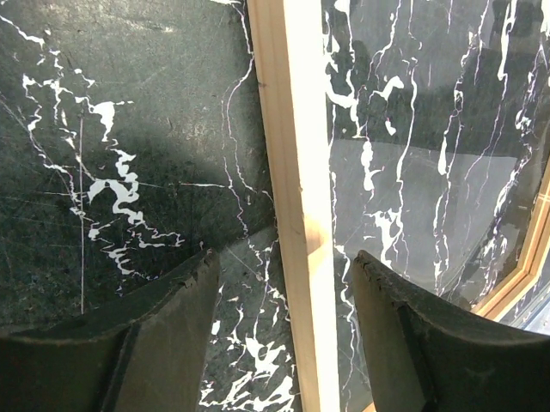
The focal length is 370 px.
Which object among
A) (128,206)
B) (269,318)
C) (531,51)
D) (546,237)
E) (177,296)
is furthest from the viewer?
(546,237)

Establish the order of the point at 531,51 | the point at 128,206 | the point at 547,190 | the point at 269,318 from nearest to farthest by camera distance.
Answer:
the point at 128,206, the point at 269,318, the point at 531,51, the point at 547,190

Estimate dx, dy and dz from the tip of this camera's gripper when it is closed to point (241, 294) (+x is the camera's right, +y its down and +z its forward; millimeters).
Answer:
(-19, 21, 19)

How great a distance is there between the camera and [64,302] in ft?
0.401

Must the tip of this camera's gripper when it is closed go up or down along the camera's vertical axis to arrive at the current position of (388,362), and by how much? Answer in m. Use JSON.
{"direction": "down", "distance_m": 0.020}

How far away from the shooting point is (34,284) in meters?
0.115

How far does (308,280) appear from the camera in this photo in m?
0.162

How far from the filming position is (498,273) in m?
0.384

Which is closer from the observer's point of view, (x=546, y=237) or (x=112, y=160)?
(x=112, y=160)

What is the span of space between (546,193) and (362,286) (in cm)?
34.7

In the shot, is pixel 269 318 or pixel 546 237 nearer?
pixel 269 318

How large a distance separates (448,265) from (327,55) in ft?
0.721

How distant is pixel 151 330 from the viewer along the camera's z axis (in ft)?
0.258

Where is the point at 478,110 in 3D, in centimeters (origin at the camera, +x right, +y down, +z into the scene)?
(13.1, -6.2, 23.4)

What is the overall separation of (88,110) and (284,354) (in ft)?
0.522

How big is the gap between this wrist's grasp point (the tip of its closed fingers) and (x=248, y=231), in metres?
0.019

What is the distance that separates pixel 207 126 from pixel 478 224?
0.866ft

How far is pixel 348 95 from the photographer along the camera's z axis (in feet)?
0.531

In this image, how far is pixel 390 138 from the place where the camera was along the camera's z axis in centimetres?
19.1

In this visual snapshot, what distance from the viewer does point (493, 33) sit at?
211 millimetres

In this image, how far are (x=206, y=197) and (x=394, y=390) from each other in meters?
0.089

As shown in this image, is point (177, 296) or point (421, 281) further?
point (421, 281)

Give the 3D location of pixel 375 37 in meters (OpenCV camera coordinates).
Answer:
(0.043, -0.073, 0.159)

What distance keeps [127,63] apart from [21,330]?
0.088m

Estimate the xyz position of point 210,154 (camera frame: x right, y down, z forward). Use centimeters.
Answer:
(-2.3, -1.8, 13.4)

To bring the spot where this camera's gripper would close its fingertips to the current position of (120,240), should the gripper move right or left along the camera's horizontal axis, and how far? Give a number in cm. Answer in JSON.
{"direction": "left", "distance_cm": 5.5}

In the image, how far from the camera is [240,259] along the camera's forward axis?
0.161 metres
